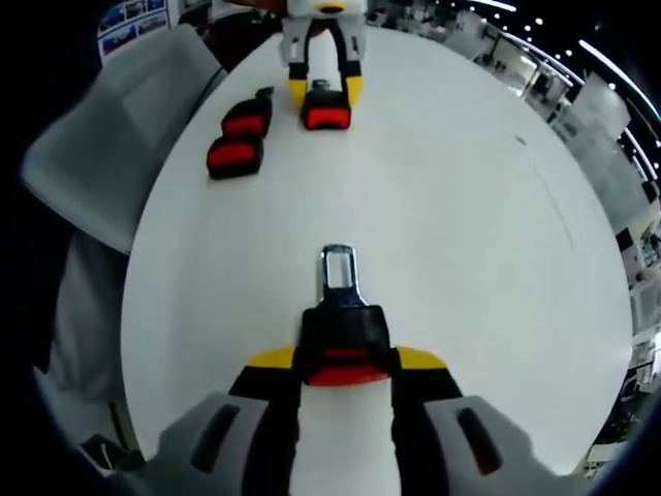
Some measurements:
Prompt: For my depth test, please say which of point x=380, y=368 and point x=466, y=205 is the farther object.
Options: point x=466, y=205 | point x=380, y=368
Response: point x=466, y=205

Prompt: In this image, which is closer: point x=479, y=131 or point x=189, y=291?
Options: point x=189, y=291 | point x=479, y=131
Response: point x=189, y=291

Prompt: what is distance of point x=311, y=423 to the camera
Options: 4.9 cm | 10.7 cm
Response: 10.7 cm

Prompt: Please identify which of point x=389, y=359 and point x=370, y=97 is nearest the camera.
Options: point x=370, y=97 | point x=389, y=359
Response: point x=389, y=359

